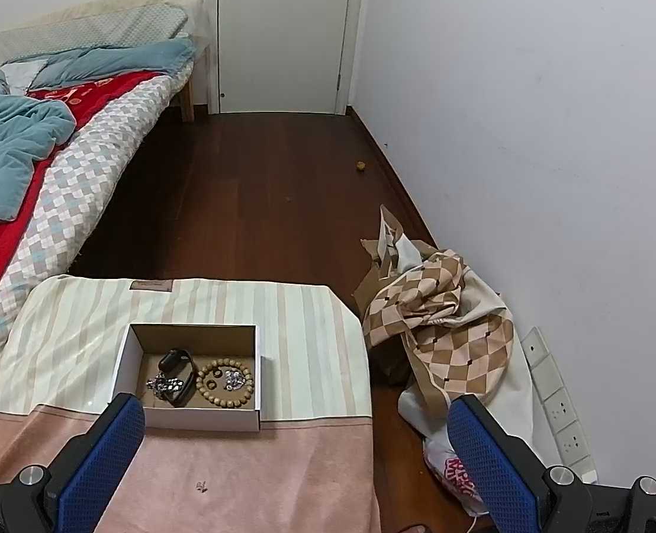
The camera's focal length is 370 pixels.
Quick one: depth of the box at (x=195, y=417)? Reply in plain English.
Relative to the camera, the box at (x=195, y=417) sits at a depth of 375 millimeters.
How far into the scene is the worktop at (x=239, y=530), counting from the camera? Reply in plain English.
The image puts the worktop at (x=239, y=530) at a depth of 324 millimeters.
distance from camera to the spot at pixel (x=467, y=31)? Reply in plain English.
In this image, the depth of the spot at pixel (x=467, y=31) is roughly 948 millimeters.
What's nearer the camera in this picture, the spot at pixel (x=67, y=343) or the spot at pixel (x=552, y=517)? Reply in plain English.
From the camera's viewpoint, the closer of the spot at pixel (x=67, y=343) and the spot at pixel (x=552, y=517) is the spot at pixel (x=552, y=517).
